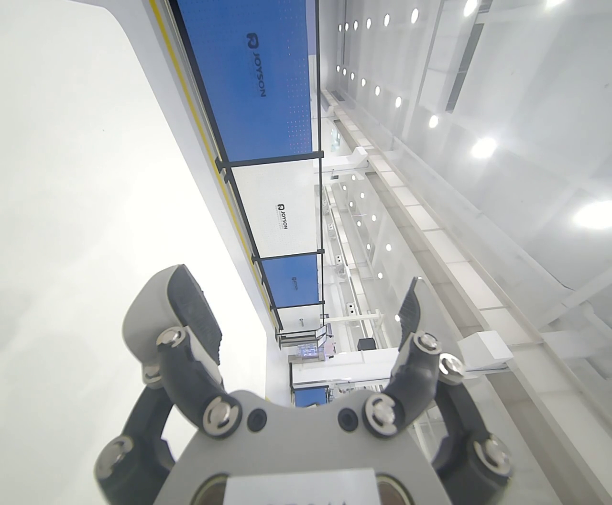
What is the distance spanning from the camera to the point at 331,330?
15.928ft

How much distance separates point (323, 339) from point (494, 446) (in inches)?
172.87

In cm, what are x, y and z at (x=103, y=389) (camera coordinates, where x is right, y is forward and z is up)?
(-19.9, 21.2, -12.4)

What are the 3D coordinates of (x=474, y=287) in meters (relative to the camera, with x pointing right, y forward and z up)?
(2.389, 2.974, -0.298)

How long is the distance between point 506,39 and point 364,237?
4.216 m

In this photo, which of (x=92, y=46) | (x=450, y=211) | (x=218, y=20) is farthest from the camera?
(x=450, y=211)

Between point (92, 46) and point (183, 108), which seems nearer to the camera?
point (92, 46)

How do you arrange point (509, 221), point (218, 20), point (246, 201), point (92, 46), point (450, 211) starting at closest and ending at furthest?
point (92, 46), point (218, 20), point (246, 201), point (509, 221), point (450, 211)

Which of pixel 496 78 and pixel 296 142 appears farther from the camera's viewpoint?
pixel 496 78

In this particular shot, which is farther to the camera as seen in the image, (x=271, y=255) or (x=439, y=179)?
(x=439, y=179)

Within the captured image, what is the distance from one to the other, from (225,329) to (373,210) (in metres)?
5.592

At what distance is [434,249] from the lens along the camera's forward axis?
3.406 m

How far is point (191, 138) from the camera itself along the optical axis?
1737 mm

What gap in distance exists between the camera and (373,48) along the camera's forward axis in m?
4.731

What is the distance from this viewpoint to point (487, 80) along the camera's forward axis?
2484 millimetres

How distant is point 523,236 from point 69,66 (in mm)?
3591

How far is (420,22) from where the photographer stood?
10.829 ft

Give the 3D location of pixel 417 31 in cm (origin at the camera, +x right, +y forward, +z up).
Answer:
(189.3, 339.3, 385.1)

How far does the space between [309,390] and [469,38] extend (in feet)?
18.905

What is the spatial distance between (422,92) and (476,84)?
1.102 meters

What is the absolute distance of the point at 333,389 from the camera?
13.285 ft

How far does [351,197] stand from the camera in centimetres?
621.6

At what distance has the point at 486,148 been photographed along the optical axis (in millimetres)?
2691
